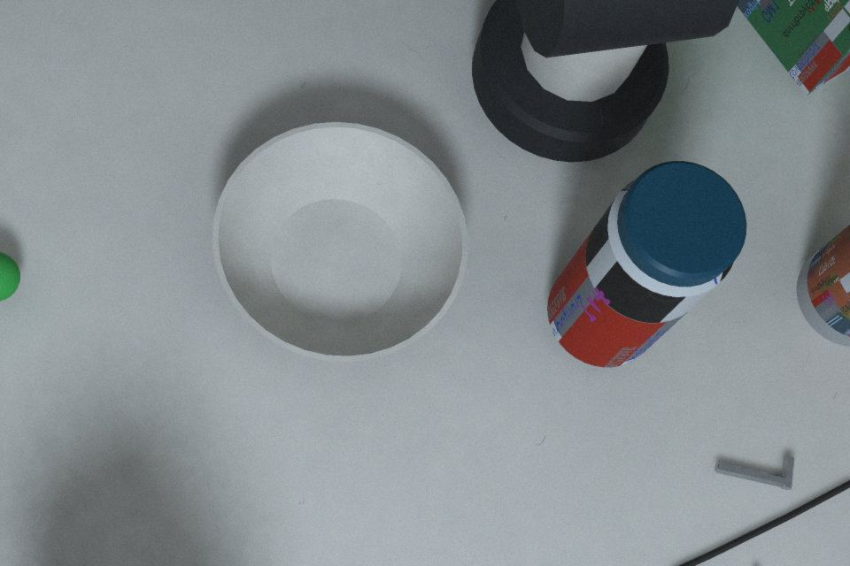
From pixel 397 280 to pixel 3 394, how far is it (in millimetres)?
212

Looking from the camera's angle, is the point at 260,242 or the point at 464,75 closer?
the point at 260,242

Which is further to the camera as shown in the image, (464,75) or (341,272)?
(464,75)

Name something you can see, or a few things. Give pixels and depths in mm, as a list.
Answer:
- bowl (340, 241): 732 mm
- jar (646, 263): 599 mm

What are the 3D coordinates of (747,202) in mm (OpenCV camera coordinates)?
(186, -47, 780)

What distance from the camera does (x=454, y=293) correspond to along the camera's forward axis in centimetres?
69.7

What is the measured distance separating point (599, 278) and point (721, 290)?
0.473 ft

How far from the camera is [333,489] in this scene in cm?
69.2

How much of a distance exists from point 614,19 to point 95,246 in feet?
0.967

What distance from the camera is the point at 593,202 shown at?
0.766 metres

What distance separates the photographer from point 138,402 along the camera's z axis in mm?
692

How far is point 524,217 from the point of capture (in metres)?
0.757

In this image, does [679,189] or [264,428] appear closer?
[679,189]

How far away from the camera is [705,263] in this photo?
59.9 centimetres

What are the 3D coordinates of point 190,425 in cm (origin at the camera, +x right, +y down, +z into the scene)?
(-12.0, 7.3, 69.2)

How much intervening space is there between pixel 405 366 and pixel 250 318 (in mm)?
92

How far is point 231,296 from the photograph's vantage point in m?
0.679

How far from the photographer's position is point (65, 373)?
692 millimetres
